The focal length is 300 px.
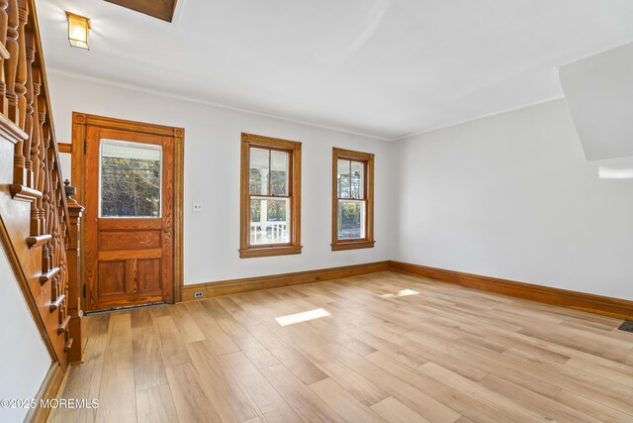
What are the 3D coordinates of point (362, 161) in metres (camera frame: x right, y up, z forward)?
(0.92, 0.98, 5.90)

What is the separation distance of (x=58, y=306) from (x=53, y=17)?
221 centimetres

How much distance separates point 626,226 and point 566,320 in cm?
129

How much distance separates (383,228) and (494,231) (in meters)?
2.03

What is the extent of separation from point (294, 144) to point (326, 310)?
266 cm

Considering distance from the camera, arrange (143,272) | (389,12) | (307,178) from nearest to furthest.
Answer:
1. (389,12)
2. (143,272)
3. (307,178)

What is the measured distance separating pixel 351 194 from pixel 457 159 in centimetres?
193

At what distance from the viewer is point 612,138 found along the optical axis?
11.1ft

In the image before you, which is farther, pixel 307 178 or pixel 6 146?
pixel 307 178

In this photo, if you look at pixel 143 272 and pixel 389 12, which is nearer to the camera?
pixel 389 12

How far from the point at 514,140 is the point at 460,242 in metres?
1.74

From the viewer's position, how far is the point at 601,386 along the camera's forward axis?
6.75ft

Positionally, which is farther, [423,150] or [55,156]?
[423,150]

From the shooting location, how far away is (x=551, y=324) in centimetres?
323

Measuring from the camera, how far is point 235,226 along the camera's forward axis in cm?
430

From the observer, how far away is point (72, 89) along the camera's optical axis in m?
3.30

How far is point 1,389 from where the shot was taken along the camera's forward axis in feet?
3.67

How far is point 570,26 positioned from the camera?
2.39m

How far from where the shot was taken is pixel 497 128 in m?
4.49

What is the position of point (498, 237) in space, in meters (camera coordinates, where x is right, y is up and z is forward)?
(2.75, -0.39, 4.47)

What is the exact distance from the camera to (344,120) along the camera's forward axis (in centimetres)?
492

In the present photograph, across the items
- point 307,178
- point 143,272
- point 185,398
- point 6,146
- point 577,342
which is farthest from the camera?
point 307,178

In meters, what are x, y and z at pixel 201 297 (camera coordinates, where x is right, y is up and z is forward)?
(-1.55, -1.16, 4.00)
